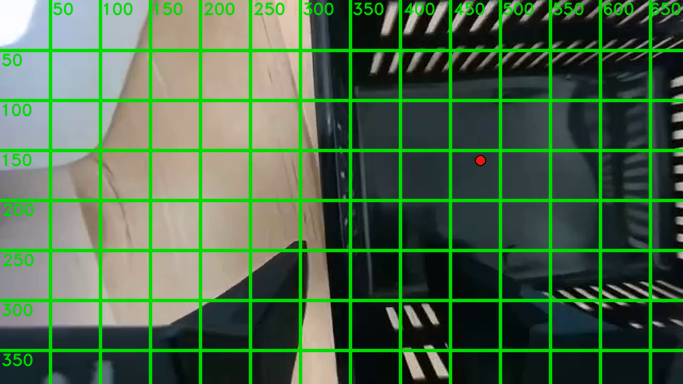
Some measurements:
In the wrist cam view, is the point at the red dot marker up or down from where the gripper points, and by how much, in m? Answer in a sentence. The gripper-frame vertical offset from the gripper line to the point at the red dot marker comes out to 0.020 m up.
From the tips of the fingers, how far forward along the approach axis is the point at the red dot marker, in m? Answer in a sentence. In the gripper's forward direction, the gap from the tips to the point at the red dot marker measures 0.039 m.
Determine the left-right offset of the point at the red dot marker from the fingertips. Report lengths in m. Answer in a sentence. Laterally, the point at the red dot marker lies away from the gripper tips by 0.046 m to the right.
